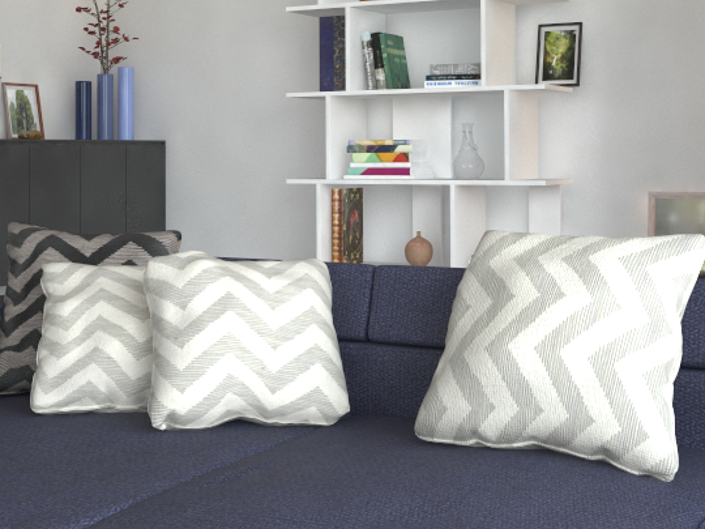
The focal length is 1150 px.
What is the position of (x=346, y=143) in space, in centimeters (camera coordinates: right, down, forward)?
(-3, -51, 480)

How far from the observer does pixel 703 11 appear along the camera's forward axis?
4160 millimetres

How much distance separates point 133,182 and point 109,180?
0.53ft

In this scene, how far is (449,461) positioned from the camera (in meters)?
2.02

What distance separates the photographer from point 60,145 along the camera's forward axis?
4.91m

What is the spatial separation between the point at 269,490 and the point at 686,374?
806 mm

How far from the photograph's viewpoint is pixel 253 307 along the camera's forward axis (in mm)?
2388

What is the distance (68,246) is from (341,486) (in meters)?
1.15

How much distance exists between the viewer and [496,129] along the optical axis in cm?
464

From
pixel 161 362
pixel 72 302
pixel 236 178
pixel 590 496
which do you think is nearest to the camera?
pixel 590 496

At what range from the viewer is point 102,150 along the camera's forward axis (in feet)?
16.8

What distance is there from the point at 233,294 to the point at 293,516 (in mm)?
708

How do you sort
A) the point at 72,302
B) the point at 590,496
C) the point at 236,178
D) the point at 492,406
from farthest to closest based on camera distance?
the point at 236,178 → the point at 72,302 → the point at 492,406 → the point at 590,496

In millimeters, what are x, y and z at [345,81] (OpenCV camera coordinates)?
(-31, -752, 4713)

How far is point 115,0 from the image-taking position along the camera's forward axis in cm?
561

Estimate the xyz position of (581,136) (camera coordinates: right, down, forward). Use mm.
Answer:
(897, -498, 4453)

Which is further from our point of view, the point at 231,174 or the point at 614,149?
the point at 231,174

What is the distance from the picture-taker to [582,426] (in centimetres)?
198

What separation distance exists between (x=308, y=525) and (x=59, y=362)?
0.91 metres

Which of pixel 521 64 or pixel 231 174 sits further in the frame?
pixel 231 174

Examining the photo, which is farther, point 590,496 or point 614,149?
point 614,149

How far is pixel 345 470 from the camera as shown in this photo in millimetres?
1996

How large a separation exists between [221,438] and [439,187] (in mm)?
2626
